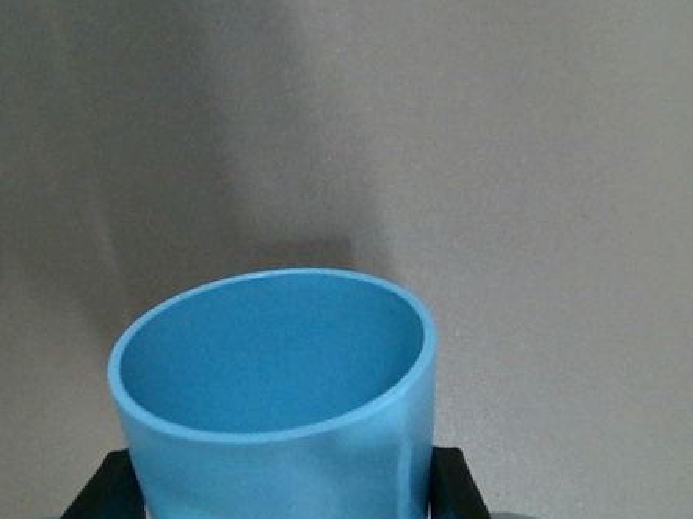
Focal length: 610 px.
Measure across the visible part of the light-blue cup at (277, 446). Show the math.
True span ≈ 6.3 cm
Edges: (129, 446), (430, 446)
Span in pixels = 430 - 129 = 301 px
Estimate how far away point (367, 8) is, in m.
0.205
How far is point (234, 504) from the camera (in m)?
0.111
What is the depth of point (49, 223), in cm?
20.2
